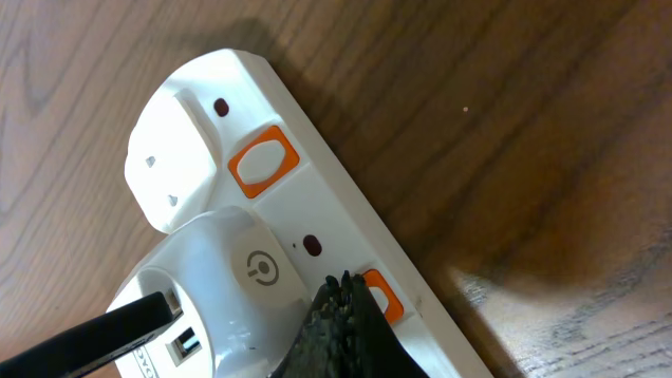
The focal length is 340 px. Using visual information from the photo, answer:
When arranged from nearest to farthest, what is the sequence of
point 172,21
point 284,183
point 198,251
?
1. point 198,251
2. point 284,183
3. point 172,21

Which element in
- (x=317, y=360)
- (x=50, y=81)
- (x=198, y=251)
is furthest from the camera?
(x=50, y=81)

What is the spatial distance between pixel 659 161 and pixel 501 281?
0.049 metres

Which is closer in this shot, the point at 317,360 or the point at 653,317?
the point at 317,360

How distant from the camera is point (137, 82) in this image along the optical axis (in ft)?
0.573

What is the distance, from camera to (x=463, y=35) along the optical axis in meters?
0.099

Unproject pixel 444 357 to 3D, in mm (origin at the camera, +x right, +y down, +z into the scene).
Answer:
(31, 49, 99)

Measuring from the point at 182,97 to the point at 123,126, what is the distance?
92 millimetres

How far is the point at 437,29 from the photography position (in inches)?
4.02

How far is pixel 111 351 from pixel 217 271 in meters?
0.026

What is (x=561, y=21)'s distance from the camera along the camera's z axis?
0.088 meters

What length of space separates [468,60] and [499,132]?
0.074ft

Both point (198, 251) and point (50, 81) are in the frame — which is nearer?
point (198, 251)

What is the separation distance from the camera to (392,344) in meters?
0.064

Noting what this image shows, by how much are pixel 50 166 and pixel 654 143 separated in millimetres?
316

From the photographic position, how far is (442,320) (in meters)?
0.106

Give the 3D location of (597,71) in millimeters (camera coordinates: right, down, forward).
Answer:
(66, -30, 86)

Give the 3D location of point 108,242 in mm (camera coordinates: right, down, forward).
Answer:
(-142, 33, 211)

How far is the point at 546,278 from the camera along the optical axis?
0.097 metres

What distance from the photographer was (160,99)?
0.125 m

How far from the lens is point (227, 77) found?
0.378ft

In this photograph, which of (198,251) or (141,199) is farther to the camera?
(141,199)

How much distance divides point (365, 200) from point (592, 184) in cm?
6.3
